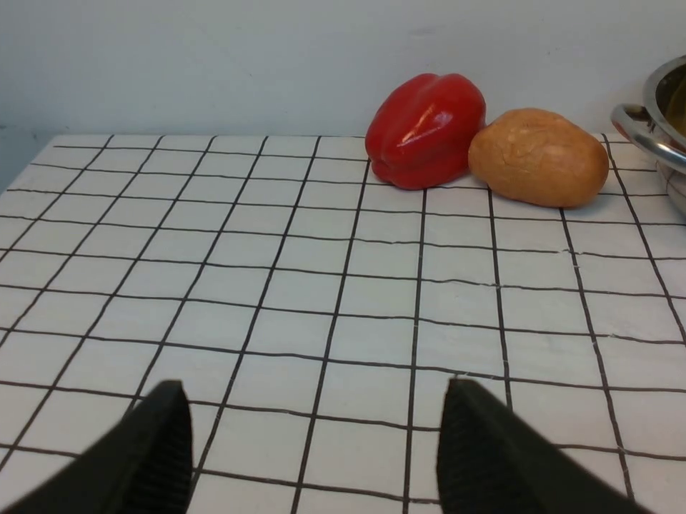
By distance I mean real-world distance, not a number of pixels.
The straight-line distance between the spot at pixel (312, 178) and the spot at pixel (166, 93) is 167 millimetres.
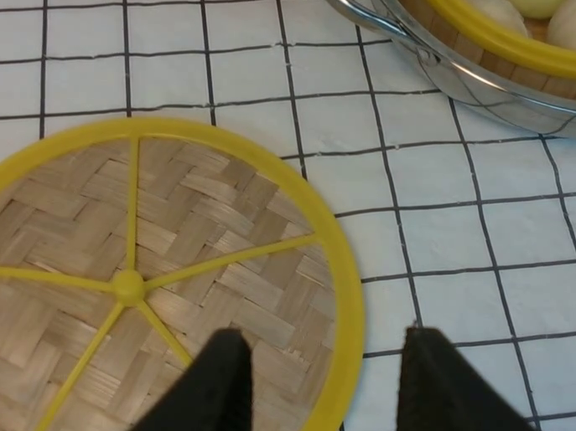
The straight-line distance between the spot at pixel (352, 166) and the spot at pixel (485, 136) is 82 millimetres.
